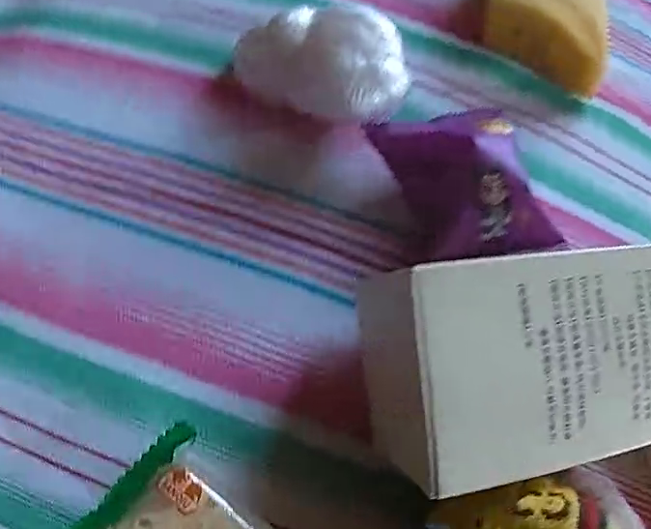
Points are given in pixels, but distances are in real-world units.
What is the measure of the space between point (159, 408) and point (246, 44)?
133 millimetres

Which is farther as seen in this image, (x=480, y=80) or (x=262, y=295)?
(x=480, y=80)

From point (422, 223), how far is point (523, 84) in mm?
94

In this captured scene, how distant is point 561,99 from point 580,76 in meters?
0.014

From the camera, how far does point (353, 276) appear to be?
7.32 inches

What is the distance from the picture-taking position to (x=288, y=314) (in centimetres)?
17.8

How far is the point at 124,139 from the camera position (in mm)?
198

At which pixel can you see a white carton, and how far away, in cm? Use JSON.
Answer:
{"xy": [548, 366], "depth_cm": 12.0}

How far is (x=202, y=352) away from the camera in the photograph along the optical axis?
0.169 m

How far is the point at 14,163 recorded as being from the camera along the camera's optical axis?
0.190 meters

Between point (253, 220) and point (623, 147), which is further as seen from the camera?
point (623, 147)

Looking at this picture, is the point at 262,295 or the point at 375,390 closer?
the point at 375,390

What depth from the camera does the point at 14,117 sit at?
20.0 centimetres

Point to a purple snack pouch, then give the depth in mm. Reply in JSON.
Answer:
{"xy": [475, 182], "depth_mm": 174}

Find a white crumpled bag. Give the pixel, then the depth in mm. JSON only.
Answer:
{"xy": [325, 61], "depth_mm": 189}

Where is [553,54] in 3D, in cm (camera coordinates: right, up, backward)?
(9.7, 8.8, -22.3)

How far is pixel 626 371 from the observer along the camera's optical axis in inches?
4.84

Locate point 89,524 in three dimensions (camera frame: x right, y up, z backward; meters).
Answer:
(-0.057, -0.064, -0.129)

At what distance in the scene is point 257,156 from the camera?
0.201 metres

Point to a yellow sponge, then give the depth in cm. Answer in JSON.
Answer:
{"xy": [548, 13], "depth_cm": 21.4}

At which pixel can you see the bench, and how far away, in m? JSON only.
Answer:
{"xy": [65, 230], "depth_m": 0.181}
